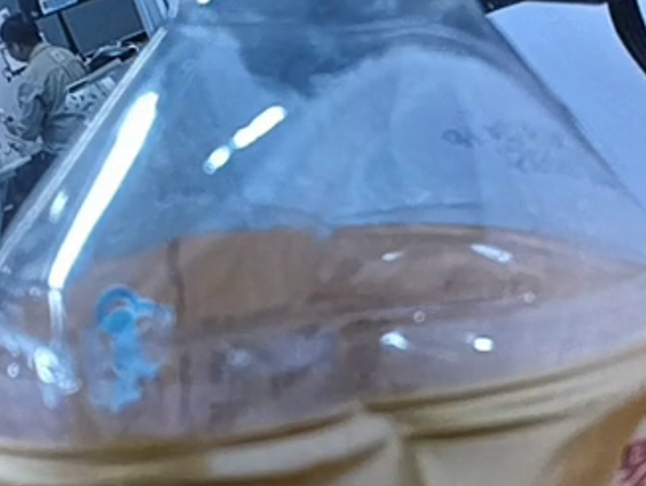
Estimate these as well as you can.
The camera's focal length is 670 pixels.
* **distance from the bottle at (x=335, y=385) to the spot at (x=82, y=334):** 2.1 centimetres
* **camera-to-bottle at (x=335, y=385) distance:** 5.0 centimetres
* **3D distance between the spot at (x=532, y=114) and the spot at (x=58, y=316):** 4.8 centimetres
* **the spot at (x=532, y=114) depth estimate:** 6.4 centimetres
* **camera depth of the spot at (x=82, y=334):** 5.2 centimetres
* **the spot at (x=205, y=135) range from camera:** 6.0 centimetres
